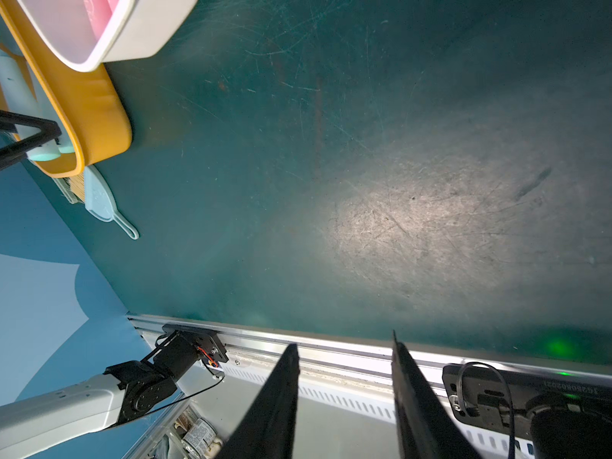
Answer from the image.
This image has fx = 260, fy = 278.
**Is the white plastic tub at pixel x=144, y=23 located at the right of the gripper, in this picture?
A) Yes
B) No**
B

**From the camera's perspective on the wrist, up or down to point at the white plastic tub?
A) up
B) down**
A

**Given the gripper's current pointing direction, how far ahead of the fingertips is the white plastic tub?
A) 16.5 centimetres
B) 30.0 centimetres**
A

